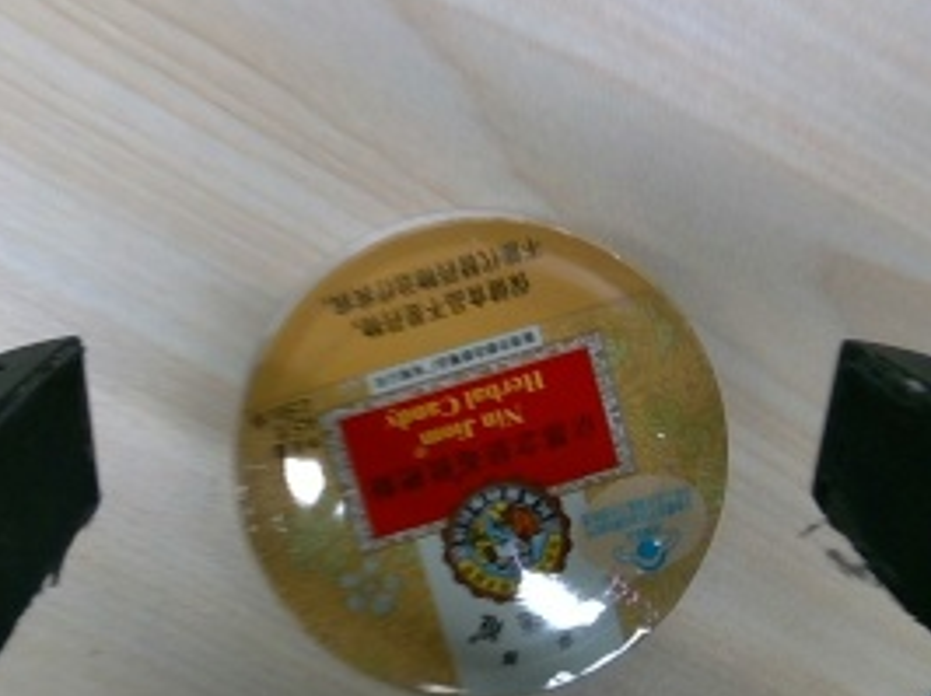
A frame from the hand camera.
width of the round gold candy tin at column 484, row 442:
0.069 meters
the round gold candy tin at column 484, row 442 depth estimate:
0.107 meters
